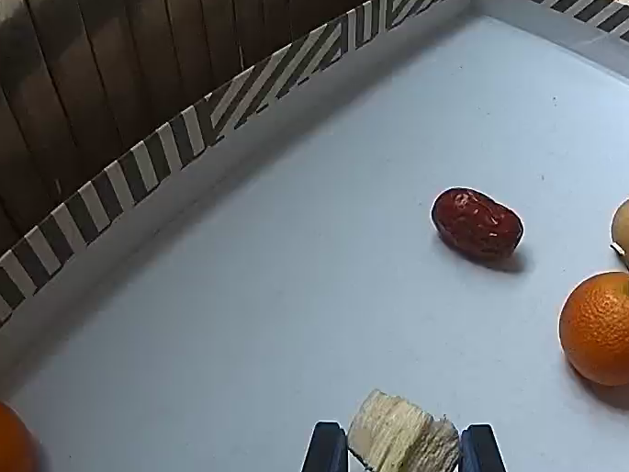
(1) Suppose the picture is rotated 270 degrees counterclockwise. Is the red date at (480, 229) then in the bottom or top half?
a: top
b: bottom
Solution: b
(2) Is the claim 'the red date is not on the left side of the photo' correct?
a: no
b: yes
Solution: b
